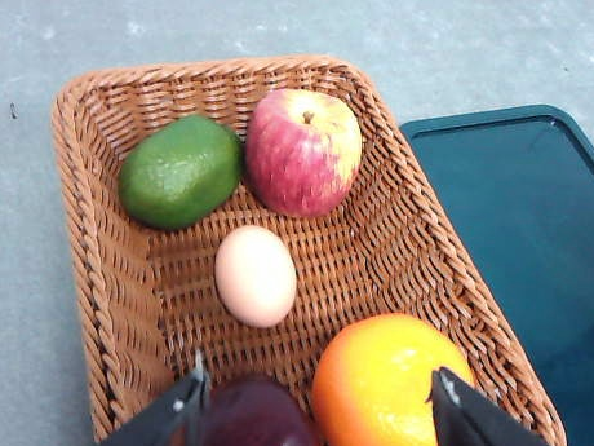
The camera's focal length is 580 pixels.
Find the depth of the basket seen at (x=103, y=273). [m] The basket seen at (x=103, y=273) sits about 0.284 metres away.
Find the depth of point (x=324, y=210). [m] Point (x=324, y=210) sits about 0.362 metres away.
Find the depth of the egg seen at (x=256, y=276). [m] The egg seen at (x=256, y=276) sits about 0.309 metres away.
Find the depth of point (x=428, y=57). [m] Point (x=428, y=57) sits about 0.527 metres away.
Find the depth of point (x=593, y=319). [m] Point (x=593, y=319) sits about 0.374 metres away.
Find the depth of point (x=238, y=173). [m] Point (x=238, y=173) sits about 0.361 metres away.
